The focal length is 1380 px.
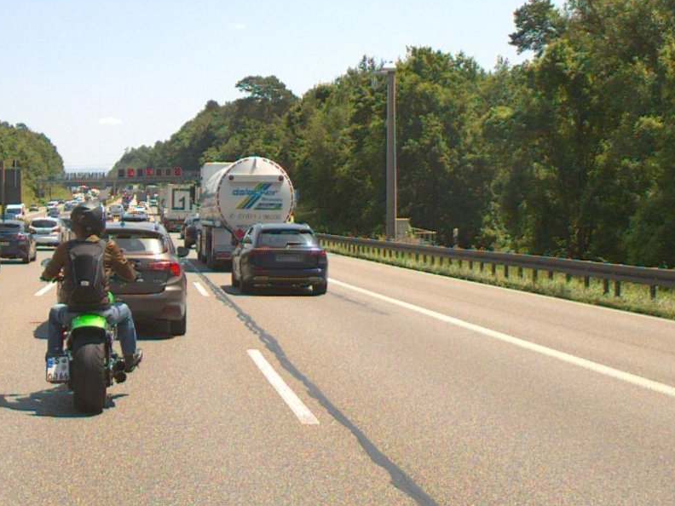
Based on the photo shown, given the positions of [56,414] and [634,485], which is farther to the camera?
[56,414]

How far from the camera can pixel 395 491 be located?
799 cm

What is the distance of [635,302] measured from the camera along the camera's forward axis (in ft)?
88.2

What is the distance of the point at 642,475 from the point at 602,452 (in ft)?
2.82

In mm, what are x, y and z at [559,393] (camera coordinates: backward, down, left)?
(-12790, 1215, -1988)

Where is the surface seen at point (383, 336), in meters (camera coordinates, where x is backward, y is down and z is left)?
(-18.82, 1.08, -0.61)

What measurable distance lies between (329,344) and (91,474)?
9222 millimetres

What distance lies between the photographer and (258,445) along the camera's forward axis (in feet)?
30.9

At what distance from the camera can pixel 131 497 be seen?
24.8 ft

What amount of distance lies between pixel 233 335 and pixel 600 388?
6.48 metres

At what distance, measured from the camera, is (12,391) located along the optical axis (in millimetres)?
12109

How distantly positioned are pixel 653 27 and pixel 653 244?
10.4 metres

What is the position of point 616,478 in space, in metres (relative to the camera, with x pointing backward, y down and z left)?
(-8.65, 1.30, -1.68)

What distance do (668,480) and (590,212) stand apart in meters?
55.3

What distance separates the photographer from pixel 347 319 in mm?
22018

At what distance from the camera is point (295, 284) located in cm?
2964

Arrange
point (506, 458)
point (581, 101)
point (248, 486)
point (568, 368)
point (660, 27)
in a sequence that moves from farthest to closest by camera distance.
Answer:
point (581, 101)
point (660, 27)
point (568, 368)
point (506, 458)
point (248, 486)

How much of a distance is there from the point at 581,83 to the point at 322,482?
194 feet

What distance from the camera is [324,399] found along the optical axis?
1220 cm

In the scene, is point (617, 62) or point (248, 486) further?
point (617, 62)

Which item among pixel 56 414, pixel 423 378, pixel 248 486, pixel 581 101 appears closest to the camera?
pixel 248 486

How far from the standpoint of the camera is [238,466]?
8765 mm
